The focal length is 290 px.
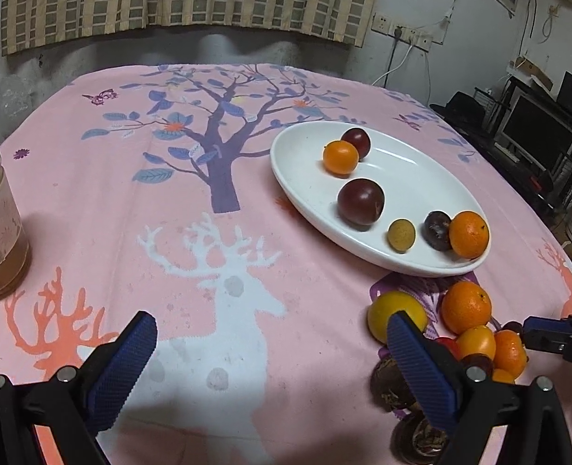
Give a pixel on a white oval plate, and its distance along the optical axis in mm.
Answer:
(409, 163), 365 mm

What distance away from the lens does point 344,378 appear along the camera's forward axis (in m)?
0.159

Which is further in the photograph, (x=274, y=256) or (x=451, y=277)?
(x=451, y=277)

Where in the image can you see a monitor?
(538, 135)

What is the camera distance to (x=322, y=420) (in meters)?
0.136

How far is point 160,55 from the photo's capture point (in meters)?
0.843

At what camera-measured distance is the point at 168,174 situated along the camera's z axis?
265 millimetres

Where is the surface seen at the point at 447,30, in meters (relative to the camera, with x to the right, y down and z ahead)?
(0.814, -0.991, 0.967)

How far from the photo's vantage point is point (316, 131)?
34.5cm

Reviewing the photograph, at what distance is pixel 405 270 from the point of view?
0.198m

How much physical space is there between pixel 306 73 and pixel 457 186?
483 mm

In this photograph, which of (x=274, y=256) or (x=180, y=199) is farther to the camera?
(x=180, y=199)

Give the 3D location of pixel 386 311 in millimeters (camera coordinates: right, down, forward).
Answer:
(65, 50, 169)

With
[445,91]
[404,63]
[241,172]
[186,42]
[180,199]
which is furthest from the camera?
[445,91]

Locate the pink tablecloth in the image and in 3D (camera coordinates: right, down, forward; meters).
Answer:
(183, 218), at (-0.086, -0.012, 0.226)

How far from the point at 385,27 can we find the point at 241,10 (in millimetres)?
637

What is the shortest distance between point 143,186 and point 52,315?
14.7cm

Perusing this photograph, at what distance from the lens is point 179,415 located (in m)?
0.122

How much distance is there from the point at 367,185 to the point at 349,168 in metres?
0.073

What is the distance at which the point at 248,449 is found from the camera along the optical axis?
0.117 meters
